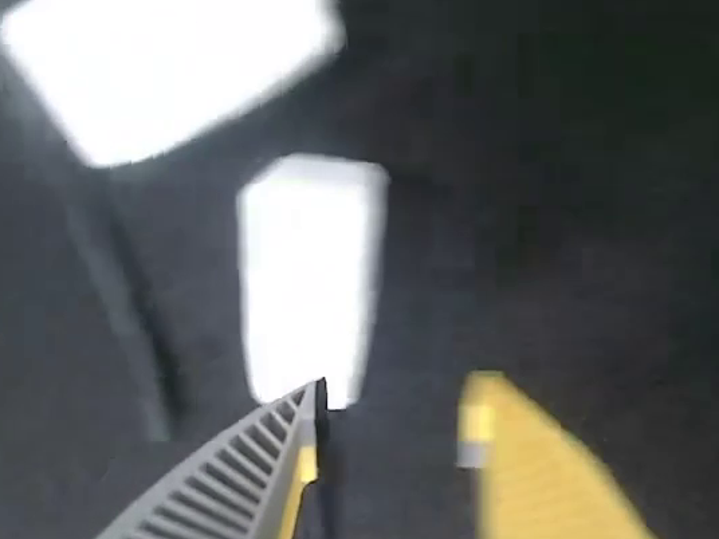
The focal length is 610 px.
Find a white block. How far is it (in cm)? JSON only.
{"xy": [311, 264], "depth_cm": 13.4}
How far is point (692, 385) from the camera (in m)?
0.150
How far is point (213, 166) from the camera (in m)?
0.137
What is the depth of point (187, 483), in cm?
9.7
